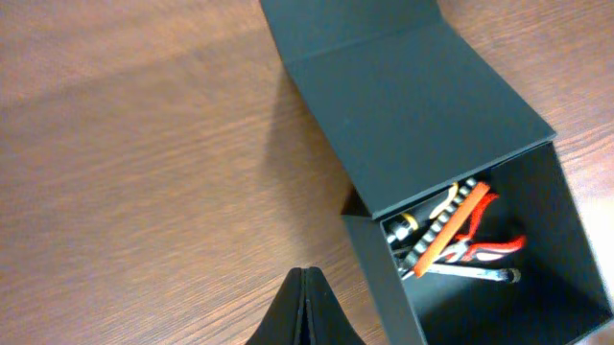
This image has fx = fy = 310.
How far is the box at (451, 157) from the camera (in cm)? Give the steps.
Actual size: about 19.8 cm
Edge pixels: (350, 196), (545, 122)
Size in the image = sqrt((545 - 350)^2 + (196 - 122)^2) = 209 px
Distance from the camera = focal length * actual size / size in the image = 310 * 19.8 / 209 = 29.4 cm
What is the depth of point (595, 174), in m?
0.400
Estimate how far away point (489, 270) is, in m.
0.344
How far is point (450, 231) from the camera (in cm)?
31.4
